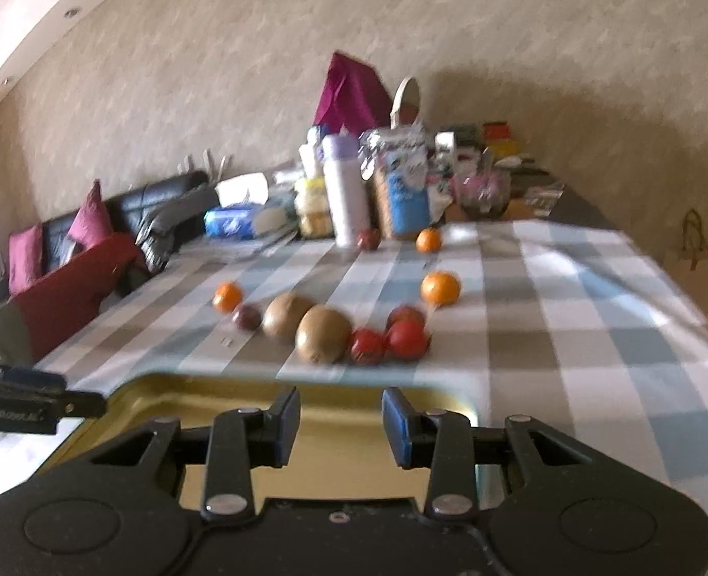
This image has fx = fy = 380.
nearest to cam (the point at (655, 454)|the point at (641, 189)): point at (655, 454)
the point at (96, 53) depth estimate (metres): 1.79
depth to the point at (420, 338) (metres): 0.33
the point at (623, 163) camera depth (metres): 1.36
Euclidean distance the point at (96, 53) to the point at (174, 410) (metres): 2.75
